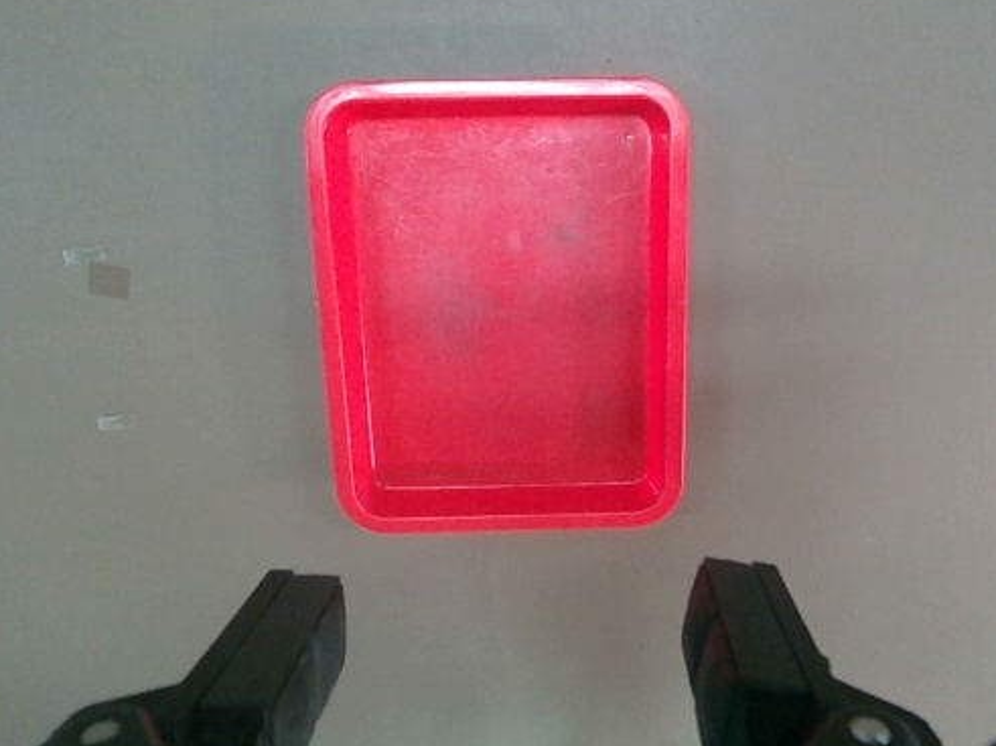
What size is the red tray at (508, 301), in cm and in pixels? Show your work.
True span ≈ 33.3 cm
Edges: (496, 82), (504, 530)
Apparent span = √((504 - 496)² + (530 - 82)²) = 448 px
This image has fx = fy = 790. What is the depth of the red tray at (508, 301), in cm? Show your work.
Depth = focal length × true span / apparent span = 790 × 33.3 / 448 = 58.7 cm
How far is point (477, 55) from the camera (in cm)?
55.5
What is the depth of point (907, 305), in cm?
60.2
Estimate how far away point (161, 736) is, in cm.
13.8
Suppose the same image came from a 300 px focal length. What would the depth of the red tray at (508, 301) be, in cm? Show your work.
Depth = focal length × true span / apparent span = 300 × 33.3 / 448 = 22.3 cm
